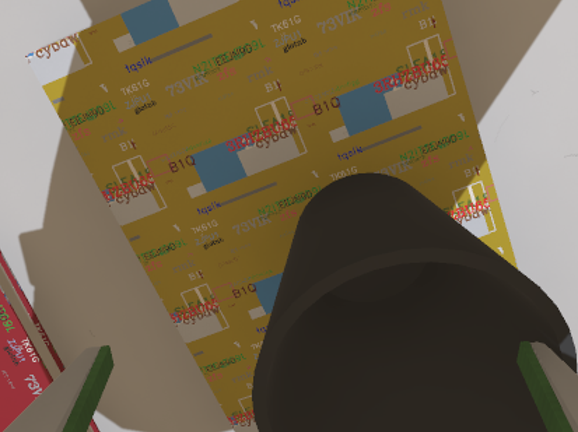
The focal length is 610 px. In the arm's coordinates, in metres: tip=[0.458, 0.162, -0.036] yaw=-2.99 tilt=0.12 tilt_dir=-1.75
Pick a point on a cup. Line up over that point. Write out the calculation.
Cup: pixel (399, 355)
Going straight down, the gripper lands at: (305, 239)
Error right in the image ≈ 0.028 m
Error up in the image ≈ -0.034 m
Image right, in the arm's axes = (cos(yaw), sin(yaw)) = (cos(-2.99), sin(-2.99)) = (-0.989, -0.151)
Image up, in the arm's axes = (-sin(yaw), cos(yaw)) = (0.151, -0.989)
Move = error right × image right + error up × image up = 0.028 × (-0.989, -0.151) + (-0.034) × (0.151, -0.989) = (-0.033, 0.029) m
Target = tip + move = (0.458, 0.162) + (-0.033, 0.029) = (0.425, 0.191) m
Distance to move = √((-0.033)² + 0.029²) = 0.044 m
Lined up to begin with (within 0.02 m)? 0.044 ≥ 0.02, so no
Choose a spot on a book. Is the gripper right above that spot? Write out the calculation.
Book: pixel (270, 122)
Going straight down, the gripper lands at: (305, 239)
Error right in the image ≈ -0.009 m
Error up in the image ≈ 0.033 m
Image right, in the arm's axes = (cos(yaw), sin(yaw)) = (cos(-2.99), sin(-2.99)) = (-0.989, -0.151)
Image up, in the arm's axes = (-sin(yaw), cos(yaw)) = (0.151, -0.989)
Move = error right × image right + error up × image up = -0.009 × (-0.989, -0.151) + 0.033 × (0.151, -0.989) = (0.014, -0.031) m
Target = tip + move = (0.458, 0.162) + (0.014, -0.031) = (0.472, 0.131) m
Distance to move = √(0.014² + (-0.031)²) = 0.034 m
Lined up (within 0.02 m)? 0.034 ≥ 0.02, so no
